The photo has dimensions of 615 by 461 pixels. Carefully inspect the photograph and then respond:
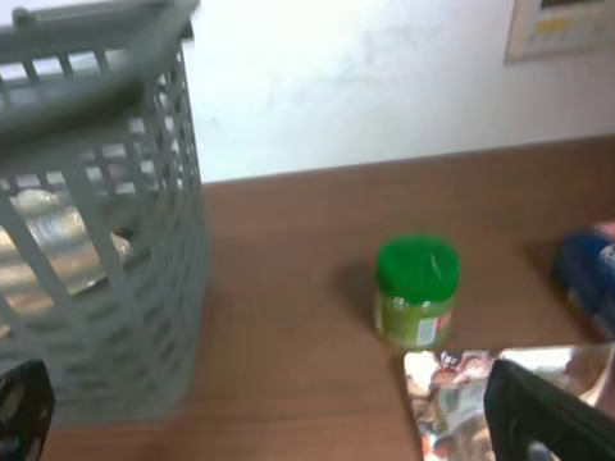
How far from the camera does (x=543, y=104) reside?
633mm

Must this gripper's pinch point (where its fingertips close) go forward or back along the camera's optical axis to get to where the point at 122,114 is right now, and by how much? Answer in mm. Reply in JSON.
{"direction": "forward", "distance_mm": 90}

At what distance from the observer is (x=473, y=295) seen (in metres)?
0.42

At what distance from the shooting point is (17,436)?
0.07 m

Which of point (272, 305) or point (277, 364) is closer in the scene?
point (277, 364)

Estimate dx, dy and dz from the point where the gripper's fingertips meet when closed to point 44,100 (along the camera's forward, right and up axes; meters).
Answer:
(0.059, -0.095, 0.085)

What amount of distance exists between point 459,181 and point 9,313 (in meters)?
0.55

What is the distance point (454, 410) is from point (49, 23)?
47.3cm

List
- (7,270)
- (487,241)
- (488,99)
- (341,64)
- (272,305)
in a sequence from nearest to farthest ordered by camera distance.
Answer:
(7,270), (272,305), (487,241), (341,64), (488,99)

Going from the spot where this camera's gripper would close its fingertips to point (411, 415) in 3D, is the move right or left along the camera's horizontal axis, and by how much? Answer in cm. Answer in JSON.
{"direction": "right", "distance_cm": 8.7}

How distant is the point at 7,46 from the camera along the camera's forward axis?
366 millimetres

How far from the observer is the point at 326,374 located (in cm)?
35.7

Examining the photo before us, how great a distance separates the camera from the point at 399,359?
0.37 m

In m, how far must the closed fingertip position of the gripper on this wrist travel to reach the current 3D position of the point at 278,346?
0.30

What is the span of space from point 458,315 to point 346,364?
0.12 metres

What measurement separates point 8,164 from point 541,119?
2.266 ft

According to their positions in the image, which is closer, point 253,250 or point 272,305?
point 272,305

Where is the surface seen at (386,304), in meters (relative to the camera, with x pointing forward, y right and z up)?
(0.352, 0.064, -0.061)

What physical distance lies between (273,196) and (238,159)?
9.1 cm

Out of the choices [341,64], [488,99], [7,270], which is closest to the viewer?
[7,270]

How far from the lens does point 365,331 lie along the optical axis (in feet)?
1.29

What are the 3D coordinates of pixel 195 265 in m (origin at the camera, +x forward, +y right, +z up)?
(0.367, -0.101, -0.032)

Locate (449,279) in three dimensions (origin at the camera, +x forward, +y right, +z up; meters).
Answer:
(0.327, 0.107, -0.038)

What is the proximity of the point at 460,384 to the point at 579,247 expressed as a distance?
17.8 centimetres

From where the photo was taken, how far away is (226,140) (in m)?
0.61

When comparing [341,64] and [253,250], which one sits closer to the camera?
[253,250]

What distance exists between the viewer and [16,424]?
0.217 feet
